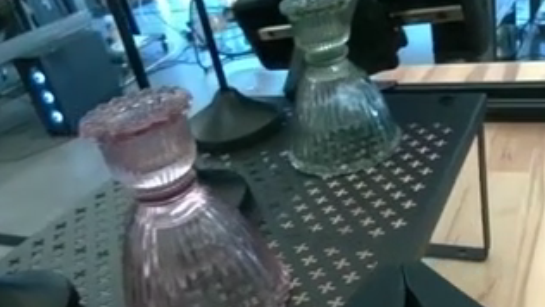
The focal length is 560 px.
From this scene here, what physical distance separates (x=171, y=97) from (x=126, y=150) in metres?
0.027

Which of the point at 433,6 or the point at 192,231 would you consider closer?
the point at 192,231

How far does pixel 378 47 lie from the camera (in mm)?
379

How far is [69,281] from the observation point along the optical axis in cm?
27.5

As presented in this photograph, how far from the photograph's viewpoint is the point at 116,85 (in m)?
3.648

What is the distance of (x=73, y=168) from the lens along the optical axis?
300.0cm

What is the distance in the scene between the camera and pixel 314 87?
1.046ft

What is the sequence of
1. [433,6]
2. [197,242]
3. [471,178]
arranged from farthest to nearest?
[471,178] > [433,6] > [197,242]

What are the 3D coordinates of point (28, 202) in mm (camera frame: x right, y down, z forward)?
(-1116, 235, 2755)

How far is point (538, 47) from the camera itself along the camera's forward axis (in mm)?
2604

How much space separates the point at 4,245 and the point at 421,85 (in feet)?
7.137

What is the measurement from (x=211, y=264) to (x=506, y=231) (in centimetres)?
32.2

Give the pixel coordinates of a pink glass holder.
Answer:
(178, 250)

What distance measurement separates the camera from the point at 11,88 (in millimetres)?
3875

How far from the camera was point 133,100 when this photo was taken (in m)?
0.216

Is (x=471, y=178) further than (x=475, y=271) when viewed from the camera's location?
Yes

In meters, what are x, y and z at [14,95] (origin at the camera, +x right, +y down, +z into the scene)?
(-1.639, -0.362, 3.892)

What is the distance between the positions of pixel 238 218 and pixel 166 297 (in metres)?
0.041
